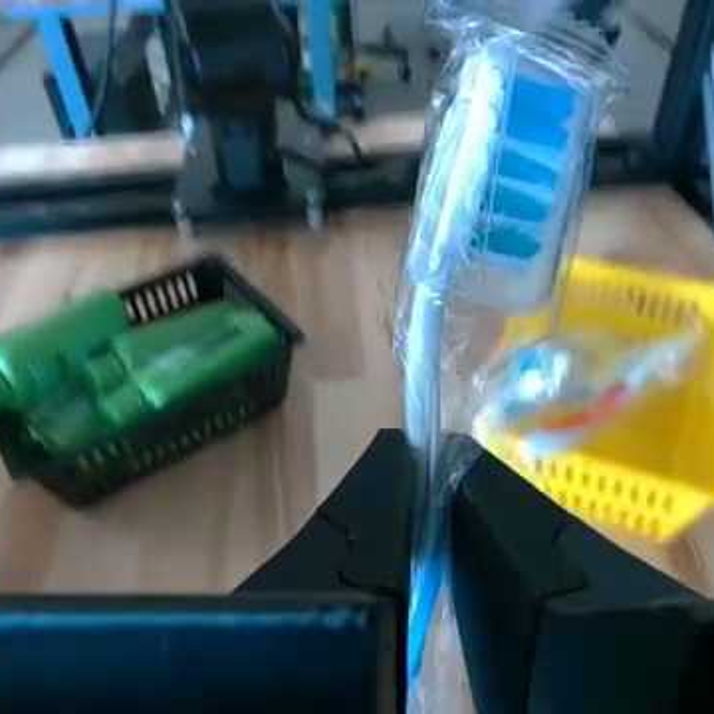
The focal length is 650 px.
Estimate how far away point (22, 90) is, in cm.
314.9
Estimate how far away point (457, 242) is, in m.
0.10
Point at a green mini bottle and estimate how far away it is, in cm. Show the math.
Position in the image: (28, 357)
Endpoints: (25, 326), (56, 388)
Size in the image = √((56 − 25)² + (388 − 326)²) = 69 px
Real size ≈ 3.5 cm
Distance = focal length × real size ÷ size in the image = 650 × 3.5 ÷ 69 = 33.0 cm
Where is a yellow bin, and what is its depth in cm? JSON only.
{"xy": [645, 476], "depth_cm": 26.7}
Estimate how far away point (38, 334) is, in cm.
32.4
